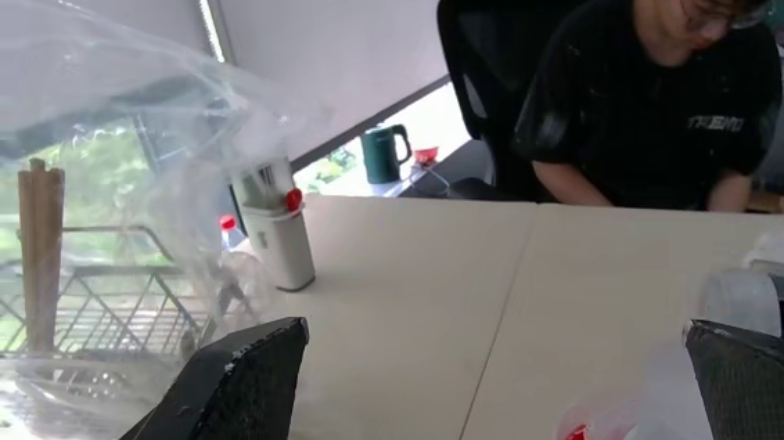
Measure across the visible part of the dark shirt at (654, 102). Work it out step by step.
Actual span ≈ 42.6 cm
Opposite edges: (542, 66), (771, 141)
Span in pixels = √((771 - 542)² + (141 - 66)²) = 241 px
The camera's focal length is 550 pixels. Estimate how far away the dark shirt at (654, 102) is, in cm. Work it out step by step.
Distance = focal length · actual span / span in pixels = 550 · 42.6 / 241 = 97.2 cm
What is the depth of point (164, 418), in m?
0.065
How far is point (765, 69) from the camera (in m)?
0.913
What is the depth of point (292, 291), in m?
0.621
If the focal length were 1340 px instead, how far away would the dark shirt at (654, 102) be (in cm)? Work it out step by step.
Distance = focal length · actual span / span in pixels = 1340 · 42.6 / 241 = 236.9 cm
